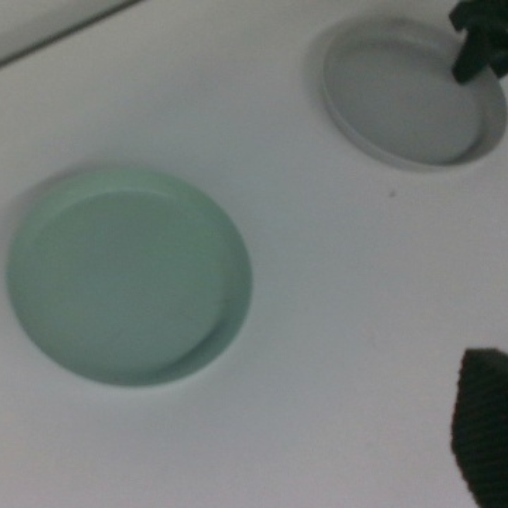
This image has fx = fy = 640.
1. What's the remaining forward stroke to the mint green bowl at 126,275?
about 361 mm
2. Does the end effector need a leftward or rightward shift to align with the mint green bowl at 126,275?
left
